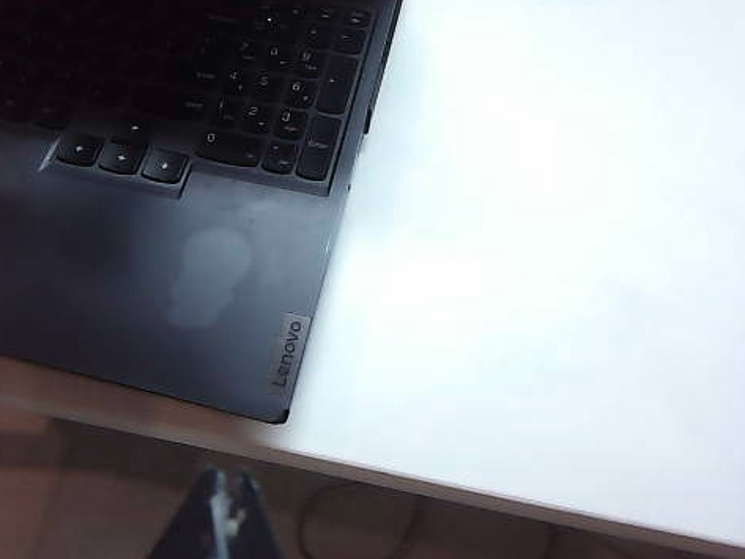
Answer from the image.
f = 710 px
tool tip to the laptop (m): 0.300
